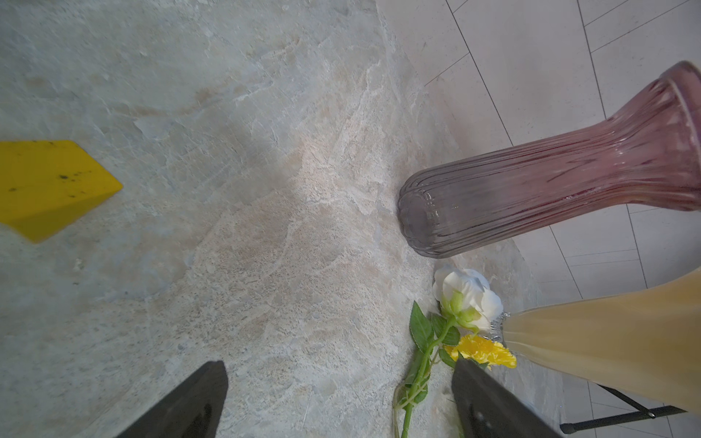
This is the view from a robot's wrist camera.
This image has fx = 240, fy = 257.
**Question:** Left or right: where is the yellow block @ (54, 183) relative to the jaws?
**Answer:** My answer: left.

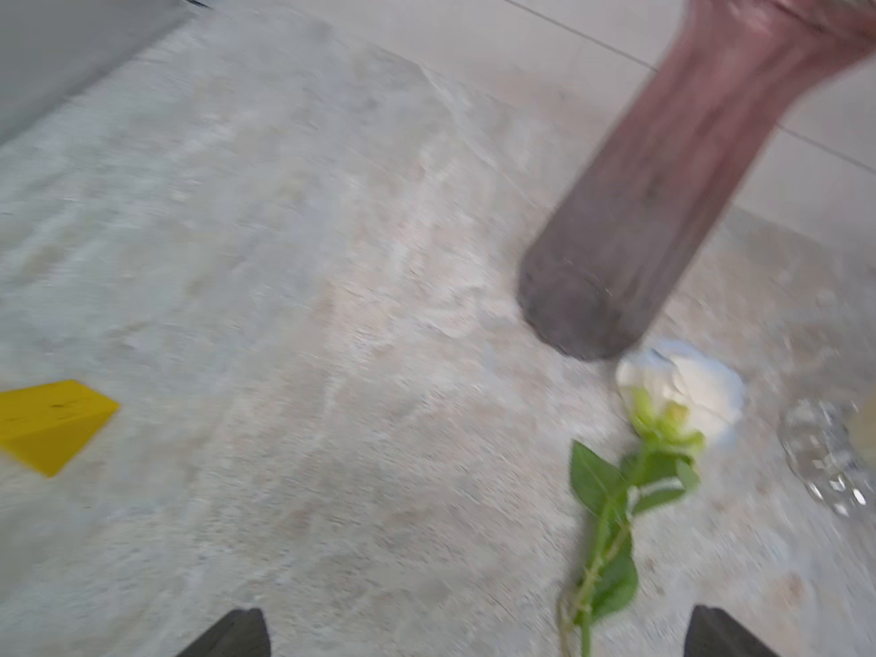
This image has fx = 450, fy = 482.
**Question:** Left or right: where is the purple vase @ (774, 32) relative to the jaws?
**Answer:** My answer: right.

